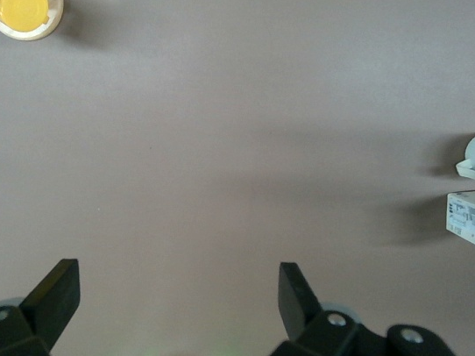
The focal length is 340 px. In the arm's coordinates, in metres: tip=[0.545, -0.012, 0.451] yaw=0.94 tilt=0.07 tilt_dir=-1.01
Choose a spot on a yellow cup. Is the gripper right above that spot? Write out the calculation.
Yellow cup: at (11, 1)
Spot straight below the gripper: (201, 149)
Offset right in the picture ≈ -0.234 m
Offset up in the picture ≈ 0.218 m
Picture right, in the arm's axes = (cos(yaw), sin(yaw)) = (cos(0.94), sin(0.94)) = (0.590, 0.808)
Picture up, in the arm's axes = (-sin(yaw), cos(yaw)) = (-0.808, 0.590)
Move = offset right × picture right + offset up × picture up = -0.234 × (0.590, 0.808) + 0.218 × (-0.808, 0.590) = (-0.314, -0.060) m
Target = tip + move = (0.545, -0.012) + (-0.314, -0.060) = (0.231, -0.072) m
Length of the move = √((-0.314)² + (-0.060)²) = 0.320 m
Lined up (within 0.02 m)? 0.320 ≥ 0.02, so no
